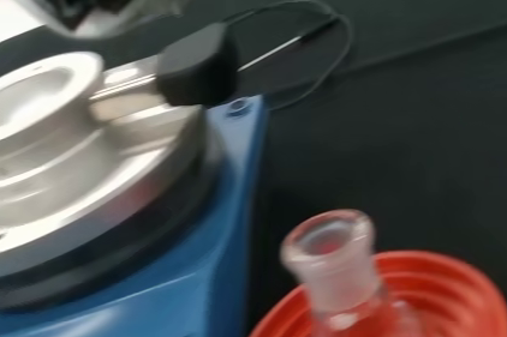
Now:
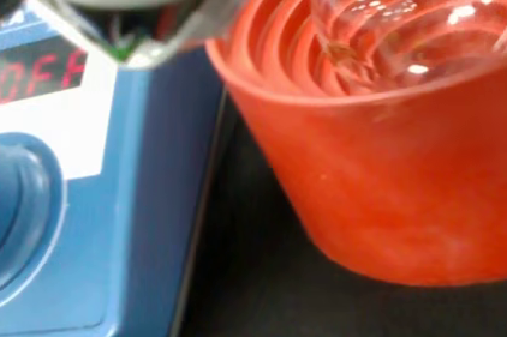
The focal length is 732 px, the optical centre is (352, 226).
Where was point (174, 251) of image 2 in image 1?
out of view
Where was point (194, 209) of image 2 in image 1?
out of view
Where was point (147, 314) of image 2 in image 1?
out of view
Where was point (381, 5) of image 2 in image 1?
out of view
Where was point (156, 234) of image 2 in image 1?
out of view
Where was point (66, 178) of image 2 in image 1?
out of view
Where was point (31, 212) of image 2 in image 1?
out of view
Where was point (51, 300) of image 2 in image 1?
out of view
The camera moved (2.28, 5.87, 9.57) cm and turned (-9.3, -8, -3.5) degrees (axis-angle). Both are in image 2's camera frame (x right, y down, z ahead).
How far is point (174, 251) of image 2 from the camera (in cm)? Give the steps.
Match in image 1: out of view, so can't triangulate
Depth by eye ≈ 15.0 cm
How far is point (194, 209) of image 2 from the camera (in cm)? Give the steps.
Match in image 1: out of view, so can't triangulate
Depth by eye ≈ 15.8 cm
